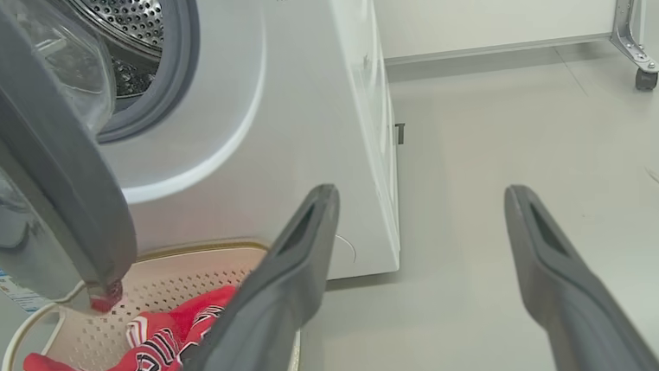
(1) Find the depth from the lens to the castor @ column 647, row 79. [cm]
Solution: About 77.5 centimeters.
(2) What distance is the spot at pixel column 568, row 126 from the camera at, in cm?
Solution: Its depth is about 76.9 centimeters.
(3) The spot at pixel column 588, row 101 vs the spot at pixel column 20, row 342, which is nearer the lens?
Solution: Looks like the spot at pixel column 20, row 342.
